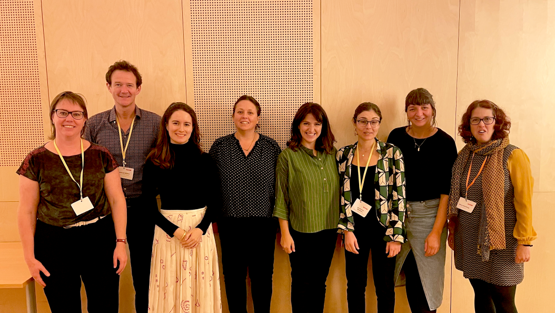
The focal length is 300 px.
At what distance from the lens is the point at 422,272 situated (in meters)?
2.45

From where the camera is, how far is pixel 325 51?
9.37 ft

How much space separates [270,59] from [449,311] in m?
3.06

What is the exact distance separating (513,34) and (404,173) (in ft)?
6.28

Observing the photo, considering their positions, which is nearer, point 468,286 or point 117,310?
point 117,310

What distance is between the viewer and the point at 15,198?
9.46 ft

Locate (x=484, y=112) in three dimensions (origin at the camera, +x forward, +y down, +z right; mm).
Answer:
(2137, -308, 1452)

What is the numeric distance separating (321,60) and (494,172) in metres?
1.66

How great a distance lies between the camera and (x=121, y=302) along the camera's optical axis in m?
2.94

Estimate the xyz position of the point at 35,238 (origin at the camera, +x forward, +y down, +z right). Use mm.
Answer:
(1968, 528, -1565)

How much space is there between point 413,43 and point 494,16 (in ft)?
2.61

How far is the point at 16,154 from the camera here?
286cm

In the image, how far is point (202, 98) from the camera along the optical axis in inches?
112

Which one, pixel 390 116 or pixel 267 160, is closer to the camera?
pixel 267 160

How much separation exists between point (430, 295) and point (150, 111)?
9.45 feet

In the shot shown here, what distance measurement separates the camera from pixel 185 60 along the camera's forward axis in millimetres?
2814

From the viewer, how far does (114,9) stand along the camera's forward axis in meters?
2.75

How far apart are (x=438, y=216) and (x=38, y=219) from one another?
112 inches

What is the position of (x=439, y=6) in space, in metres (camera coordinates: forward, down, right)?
(2.86, -1.41, 1.52)

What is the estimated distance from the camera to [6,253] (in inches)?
104

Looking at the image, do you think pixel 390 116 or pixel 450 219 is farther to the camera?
pixel 390 116
